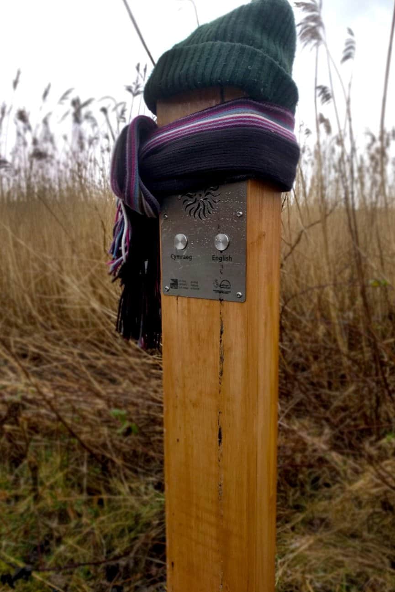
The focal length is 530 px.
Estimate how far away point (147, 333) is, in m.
1.078
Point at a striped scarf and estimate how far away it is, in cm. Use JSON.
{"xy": [178, 173], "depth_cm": 84.4}
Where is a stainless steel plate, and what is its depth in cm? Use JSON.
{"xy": [205, 242], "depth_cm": 85.4}
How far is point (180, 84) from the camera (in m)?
0.834
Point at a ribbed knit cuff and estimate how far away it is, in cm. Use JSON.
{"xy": [220, 73], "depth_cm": 79.8}
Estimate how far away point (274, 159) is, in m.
0.823
